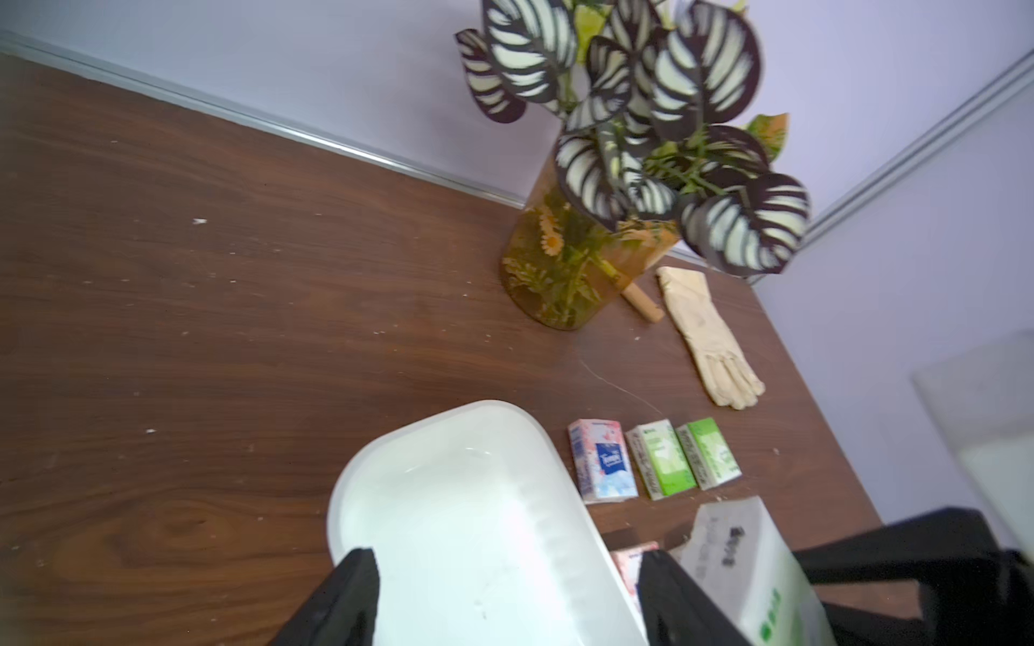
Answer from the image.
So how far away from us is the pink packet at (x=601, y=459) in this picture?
Roughly 14.0 in
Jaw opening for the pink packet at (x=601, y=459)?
Roughly 2.2 in
